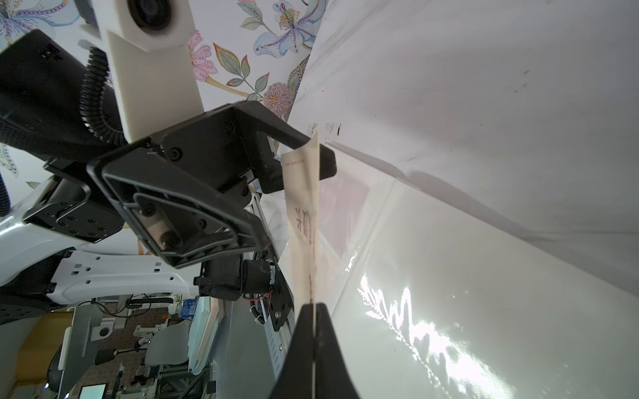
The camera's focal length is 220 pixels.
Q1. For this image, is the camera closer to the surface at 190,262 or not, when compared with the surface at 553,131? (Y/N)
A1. Y

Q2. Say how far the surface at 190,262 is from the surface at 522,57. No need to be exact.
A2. about 271 mm

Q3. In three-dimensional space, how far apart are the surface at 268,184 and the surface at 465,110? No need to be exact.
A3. about 187 mm

